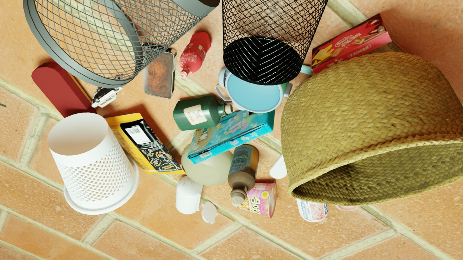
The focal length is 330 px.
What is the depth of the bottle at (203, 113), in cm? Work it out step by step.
Edge pixels: (173, 116), (232, 108)
Real span ≈ 13.9 cm
Apparent span = √((232 − 173)² + (116 − 108)²) = 60 px
Depth = focal length × real span ÷ apparent span = 330 × 13.9 ÷ 60 = 76.5 cm
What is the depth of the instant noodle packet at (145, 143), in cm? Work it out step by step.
Edge pixels: (105, 118), (184, 174)
Real span ≈ 26.0 cm
Apparent span = √((184 − 105)² + (174 − 118)²) = 97 px
Depth = focal length × real span ÷ apparent span = 330 × 26.0 ÷ 97 = 88.5 cm
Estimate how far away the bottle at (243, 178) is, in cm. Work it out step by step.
Edge pixels: (247, 144), (238, 204)
Real span ≈ 15.0 cm
Apparent span = √((247 − 238)² + (204 − 144)²) = 61 px
Depth = focal length × real span ÷ apparent span = 330 × 15.0 ÷ 61 = 81.1 cm
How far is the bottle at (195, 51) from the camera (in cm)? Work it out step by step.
Edge pixels: (204, 32), (183, 77)
Real span ≈ 9.5 cm
Apparent span = √((204 − 183)² + (77 − 32)²) = 50 px
Depth = focal length × real span ÷ apparent span = 330 × 9.5 ÷ 50 = 62.7 cm
